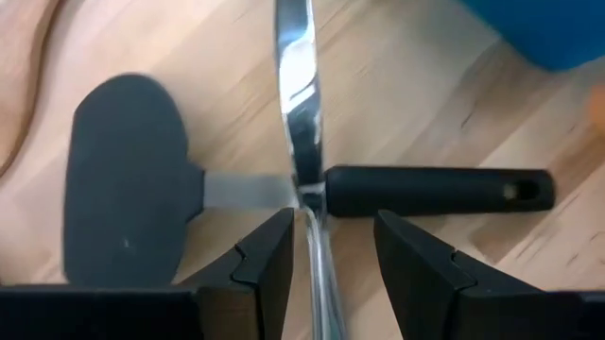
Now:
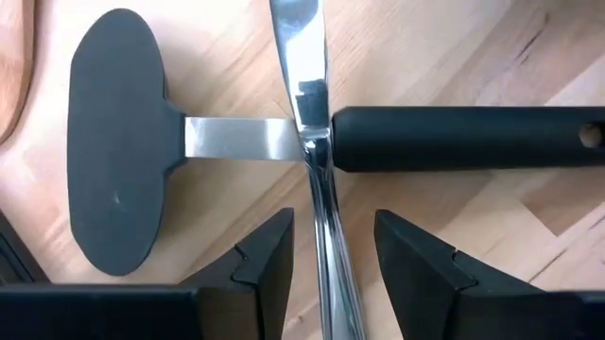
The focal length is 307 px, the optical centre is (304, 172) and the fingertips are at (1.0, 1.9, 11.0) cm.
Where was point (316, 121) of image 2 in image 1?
[312, 176]
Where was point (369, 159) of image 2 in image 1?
[354, 210]
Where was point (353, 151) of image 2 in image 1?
[342, 200]
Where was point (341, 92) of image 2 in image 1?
[328, 151]
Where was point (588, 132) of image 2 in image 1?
[510, 188]
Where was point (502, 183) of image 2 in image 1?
[453, 226]
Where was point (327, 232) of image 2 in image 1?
[320, 264]
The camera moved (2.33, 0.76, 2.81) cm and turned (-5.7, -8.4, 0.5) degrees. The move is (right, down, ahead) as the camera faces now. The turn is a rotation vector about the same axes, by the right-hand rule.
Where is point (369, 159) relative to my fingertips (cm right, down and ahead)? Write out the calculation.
Match in image 1: (354, 210)
Lens distortion: small
Corrected for the turn = (354, 210) rotated by (5.7, 8.4, -0.5) degrees = (401, 179)
Shift in x = 401 - 369 = 32 px
Pixels from centre = 401 - 304 = 97 px
Depth = (focal length × move right - pixels from centre × move ahead) / shift = (307 × 2.33 - 97 × 2.81) / 32 = (715.31 - 272.57) / 32 = 442.74 / 32 = 13.8 cm
Right of the camera = (x - centre x) × depth / focal length = (369 - 304) × 13.8 / 307 = 2.9 cm
Down from the camera = (y - centre y) × depth / focal length = (159 - 172) × 13.8 / 307 = -0.6 cm
Offset = (right, down, depth) - fingertips = (2.9, -0.6, 13.8) - (1.0, 1.9, 11.0) = (1.9, -2.5, 2.8) cm
Would closing now pinch that exact spot? no
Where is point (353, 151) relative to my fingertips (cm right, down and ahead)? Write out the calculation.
Match in image 1: (342, 200)
Lens distortion: small
Corrected for the turn = (342, 200) rotated by (5.7, 8.4, -0.5) degrees = (389, 169)
Shift in x = 389 - 353 = 36 px
Pixels from centre = 389 - 304 = 85 px
Depth = (focal length × move right - pixels from centre × move ahead) / shift = (307 × 2.33 - 85 × 2.81) / 36 = (715.31 - 238.85) / 36 = 476.46 / 36 = 13.2 cm
Right of the camera = (x - centre x) × depth / focal length = (353 - 304) × 13.2 / 307 = 2.1 cm
Down from the camera = (y - centre y) × depth / focal length = (151 - 172) × 13.2 / 307 = -0.9 cm
Offset = (right, down, depth) - fingertips = (2.1, -0.9, 13.2) - (1.0, 1.9, 11.0) = (1.1, -2.8, 2.2) cm
Would closing now pinch that exact spot? no
